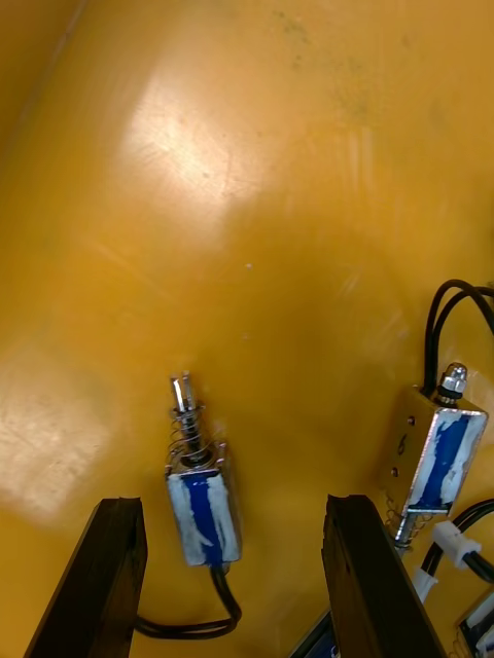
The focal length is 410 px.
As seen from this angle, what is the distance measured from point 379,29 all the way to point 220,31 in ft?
0.122

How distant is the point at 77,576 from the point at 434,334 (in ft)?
0.323

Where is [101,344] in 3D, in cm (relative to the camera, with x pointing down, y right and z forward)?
(0.7, -3.7, 11.0)

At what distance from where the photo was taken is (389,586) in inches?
2.93

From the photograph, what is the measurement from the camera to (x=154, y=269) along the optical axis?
106 millimetres

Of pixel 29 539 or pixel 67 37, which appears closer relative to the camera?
pixel 67 37

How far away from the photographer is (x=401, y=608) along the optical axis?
0.230ft

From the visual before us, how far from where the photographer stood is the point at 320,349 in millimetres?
109

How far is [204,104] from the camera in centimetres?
9.8

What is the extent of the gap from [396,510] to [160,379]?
0.072 meters

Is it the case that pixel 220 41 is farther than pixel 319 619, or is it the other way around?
pixel 319 619

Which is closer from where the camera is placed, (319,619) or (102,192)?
(102,192)

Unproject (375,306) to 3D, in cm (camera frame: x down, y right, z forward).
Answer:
(-0.3, 3.6, 10.7)

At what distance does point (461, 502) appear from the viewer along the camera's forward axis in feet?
0.383

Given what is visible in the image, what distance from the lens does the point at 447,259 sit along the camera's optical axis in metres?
0.104

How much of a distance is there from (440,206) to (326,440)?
0.070 m

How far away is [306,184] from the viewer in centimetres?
10.1

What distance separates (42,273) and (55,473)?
59 millimetres

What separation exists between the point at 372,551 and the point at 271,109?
0.102m

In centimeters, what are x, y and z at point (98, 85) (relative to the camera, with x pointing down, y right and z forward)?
(-5.7, -3.4, 9.7)

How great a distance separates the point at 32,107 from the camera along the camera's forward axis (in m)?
0.098
